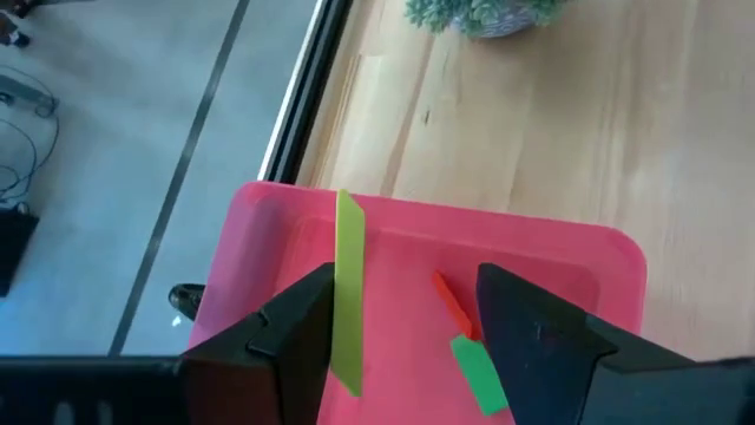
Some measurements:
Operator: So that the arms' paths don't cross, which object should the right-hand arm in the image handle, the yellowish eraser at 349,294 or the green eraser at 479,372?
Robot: the green eraser
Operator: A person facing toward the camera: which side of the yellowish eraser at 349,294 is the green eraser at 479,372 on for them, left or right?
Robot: left
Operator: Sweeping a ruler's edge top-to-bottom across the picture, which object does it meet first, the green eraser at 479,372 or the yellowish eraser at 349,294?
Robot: the yellowish eraser
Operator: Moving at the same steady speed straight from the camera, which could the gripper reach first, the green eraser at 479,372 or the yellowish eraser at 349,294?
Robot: the yellowish eraser
